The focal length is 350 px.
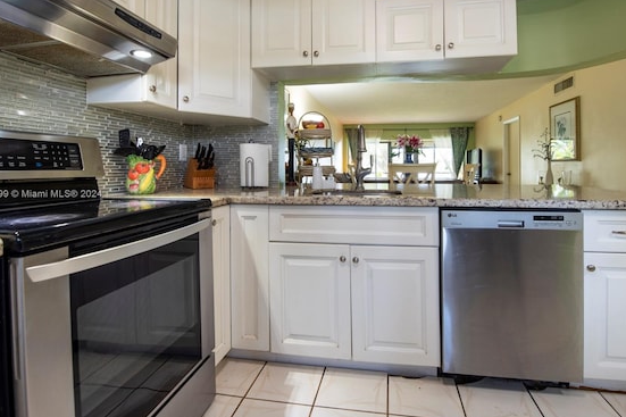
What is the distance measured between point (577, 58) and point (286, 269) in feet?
8.46

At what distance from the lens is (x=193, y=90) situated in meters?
1.82

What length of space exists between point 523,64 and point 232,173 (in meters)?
2.25

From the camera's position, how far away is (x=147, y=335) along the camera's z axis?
43.4 inches

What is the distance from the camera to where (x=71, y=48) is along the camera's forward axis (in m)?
1.24

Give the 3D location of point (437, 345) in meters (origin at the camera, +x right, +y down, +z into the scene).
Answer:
(0.55, 0.60, 1.55)

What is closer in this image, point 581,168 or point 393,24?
point 393,24

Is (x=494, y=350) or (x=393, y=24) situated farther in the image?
(x=393, y=24)

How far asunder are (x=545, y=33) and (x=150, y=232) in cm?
293

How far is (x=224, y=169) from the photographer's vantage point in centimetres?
236

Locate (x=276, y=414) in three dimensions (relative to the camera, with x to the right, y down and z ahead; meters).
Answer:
(-0.14, 0.80, 1.42)

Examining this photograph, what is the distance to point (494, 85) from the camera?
4.94m

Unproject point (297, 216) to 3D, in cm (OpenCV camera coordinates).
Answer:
(-7, 3, 163)

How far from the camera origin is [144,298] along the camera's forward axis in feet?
3.54

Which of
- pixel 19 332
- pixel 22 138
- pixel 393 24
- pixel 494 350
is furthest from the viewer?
pixel 393 24

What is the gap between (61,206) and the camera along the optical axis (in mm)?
1283

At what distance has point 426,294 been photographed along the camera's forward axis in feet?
5.04

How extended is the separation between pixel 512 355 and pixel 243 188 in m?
1.60

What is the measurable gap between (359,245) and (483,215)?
0.53 m

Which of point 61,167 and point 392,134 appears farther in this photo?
point 392,134

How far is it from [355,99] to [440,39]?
4.30 metres

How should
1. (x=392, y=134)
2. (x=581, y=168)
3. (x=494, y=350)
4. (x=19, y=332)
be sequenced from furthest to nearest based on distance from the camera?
1. (x=392, y=134)
2. (x=581, y=168)
3. (x=494, y=350)
4. (x=19, y=332)

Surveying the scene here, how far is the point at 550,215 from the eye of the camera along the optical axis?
1.39 m
